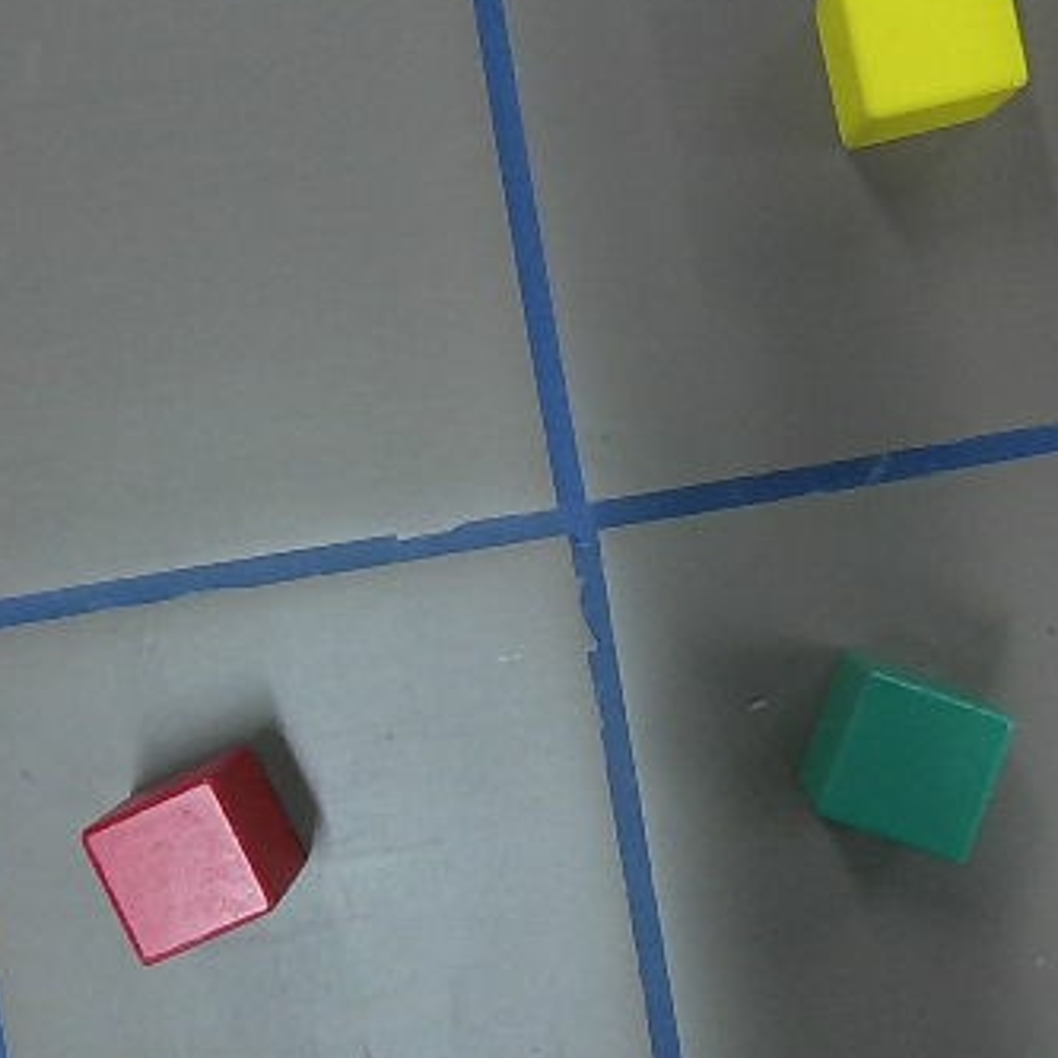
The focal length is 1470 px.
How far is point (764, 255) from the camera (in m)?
0.50
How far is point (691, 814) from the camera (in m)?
0.52
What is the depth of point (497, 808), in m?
0.52
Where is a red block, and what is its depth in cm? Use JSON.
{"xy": [195, 856], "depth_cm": 47.0}
